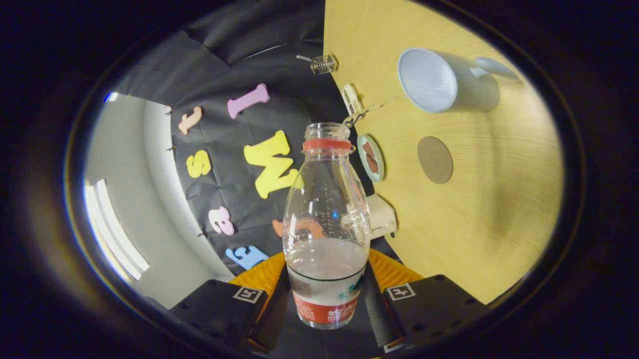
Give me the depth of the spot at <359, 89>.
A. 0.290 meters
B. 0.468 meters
B
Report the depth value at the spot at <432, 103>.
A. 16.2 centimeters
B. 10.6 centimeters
B
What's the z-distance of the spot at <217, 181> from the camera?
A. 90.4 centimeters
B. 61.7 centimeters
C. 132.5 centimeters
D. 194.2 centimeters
A
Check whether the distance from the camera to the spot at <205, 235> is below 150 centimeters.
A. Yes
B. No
A
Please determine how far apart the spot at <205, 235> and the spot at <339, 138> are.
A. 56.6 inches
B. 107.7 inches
A
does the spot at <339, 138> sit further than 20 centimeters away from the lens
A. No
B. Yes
A
